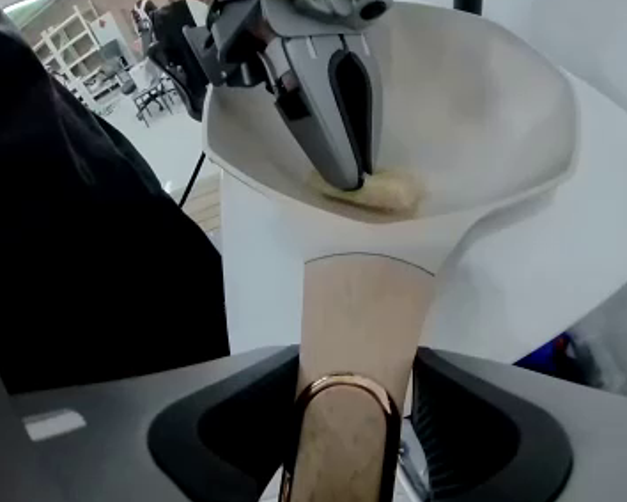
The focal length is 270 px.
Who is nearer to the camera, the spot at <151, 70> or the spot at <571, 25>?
The spot at <571, 25>.

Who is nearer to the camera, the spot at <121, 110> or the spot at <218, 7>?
The spot at <218, 7>.

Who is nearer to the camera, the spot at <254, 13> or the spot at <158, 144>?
The spot at <254, 13>.

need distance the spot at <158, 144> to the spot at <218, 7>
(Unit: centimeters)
Approximately 296.3 cm.

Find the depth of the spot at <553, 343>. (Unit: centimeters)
Approximately 34.6 cm.

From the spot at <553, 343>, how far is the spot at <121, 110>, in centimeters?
Approximately 461.9 cm.

